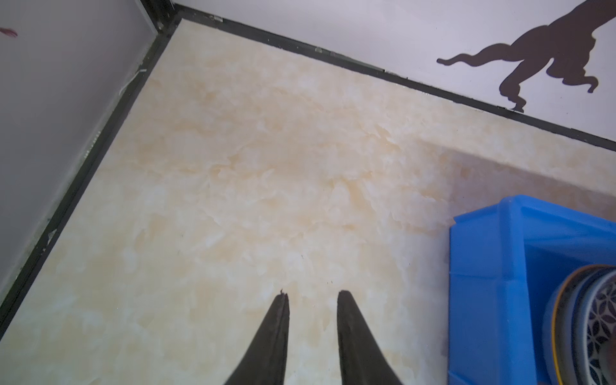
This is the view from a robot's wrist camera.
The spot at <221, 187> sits 269 mm from the camera.
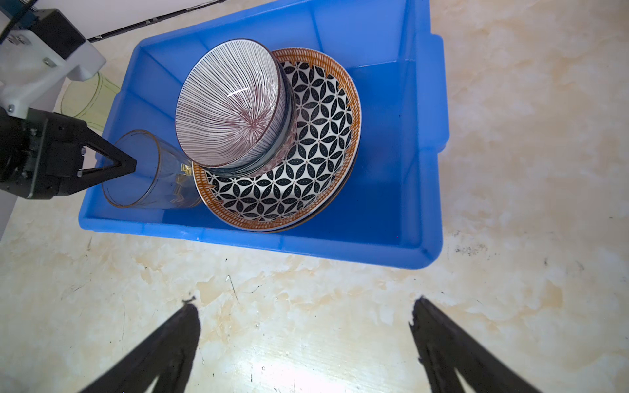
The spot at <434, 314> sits 81 mm from the camera.
